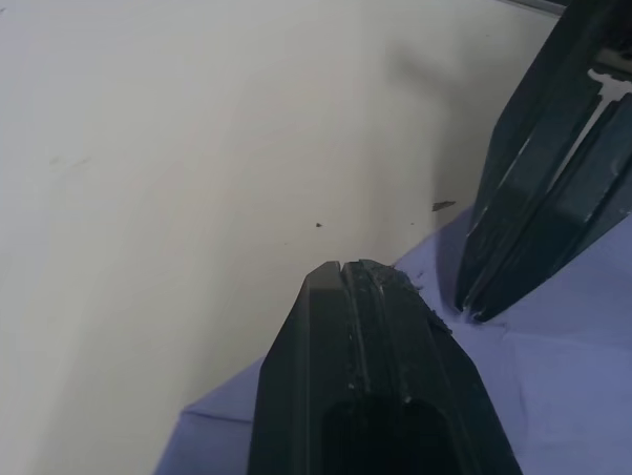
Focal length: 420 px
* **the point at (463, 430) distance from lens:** 5 cm.
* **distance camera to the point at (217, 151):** 13 cm.
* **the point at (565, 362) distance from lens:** 9 cm.
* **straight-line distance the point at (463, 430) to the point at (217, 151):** 11 cm.
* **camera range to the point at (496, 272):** 8 cm.
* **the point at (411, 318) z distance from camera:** 7 cm.
